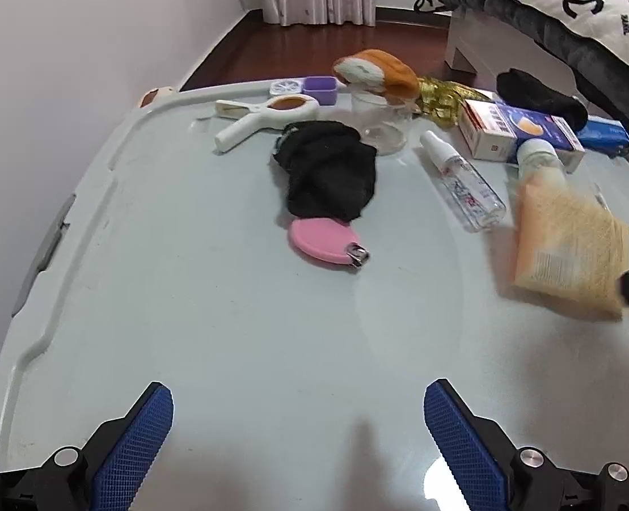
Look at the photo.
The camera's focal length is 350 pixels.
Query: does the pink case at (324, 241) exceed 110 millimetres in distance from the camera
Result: Yep.
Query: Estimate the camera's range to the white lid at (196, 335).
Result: 17.8 centimetres.
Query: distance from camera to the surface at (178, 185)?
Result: 25.3 centimetres.
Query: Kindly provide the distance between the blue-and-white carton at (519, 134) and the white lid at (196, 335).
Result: 28.3 centimetres.
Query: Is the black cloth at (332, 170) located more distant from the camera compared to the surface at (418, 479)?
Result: Yep.
